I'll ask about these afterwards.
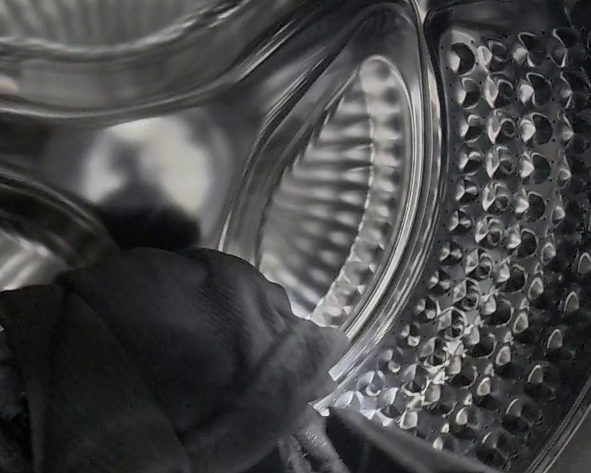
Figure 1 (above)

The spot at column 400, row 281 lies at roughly 30.7cm from the camera.
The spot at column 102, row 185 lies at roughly 14.4cm from the camera.
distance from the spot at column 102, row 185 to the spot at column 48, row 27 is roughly 9.1cm
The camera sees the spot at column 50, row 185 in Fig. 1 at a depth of 13.2cm.
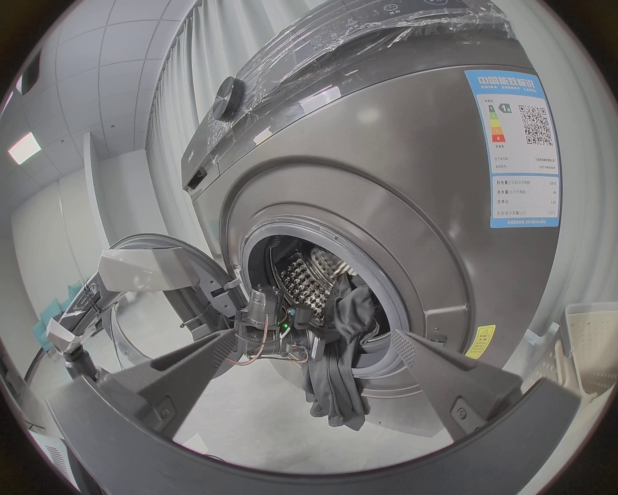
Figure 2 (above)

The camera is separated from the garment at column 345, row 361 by 28.4cm.
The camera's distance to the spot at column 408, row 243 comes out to 13.1cm.
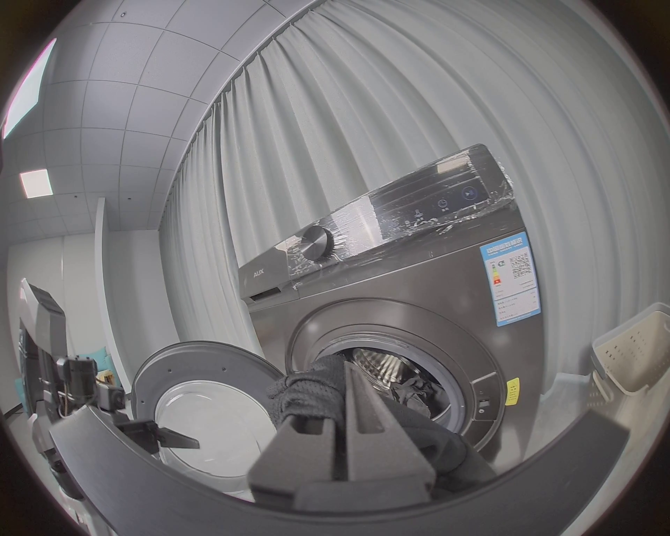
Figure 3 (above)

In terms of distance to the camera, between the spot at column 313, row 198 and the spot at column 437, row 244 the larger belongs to the spot at column 313, row 198.
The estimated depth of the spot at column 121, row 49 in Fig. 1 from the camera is 13.5cm.
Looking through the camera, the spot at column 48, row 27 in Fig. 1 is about 11.5cm away.
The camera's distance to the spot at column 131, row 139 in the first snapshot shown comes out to 14.5cm.
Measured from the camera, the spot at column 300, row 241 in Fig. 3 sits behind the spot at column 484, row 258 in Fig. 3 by 14.5cm.
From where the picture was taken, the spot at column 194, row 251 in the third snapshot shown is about 156.0cm away.
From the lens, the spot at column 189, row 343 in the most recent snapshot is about 31.3cm away.
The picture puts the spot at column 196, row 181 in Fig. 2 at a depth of 29.6cm.
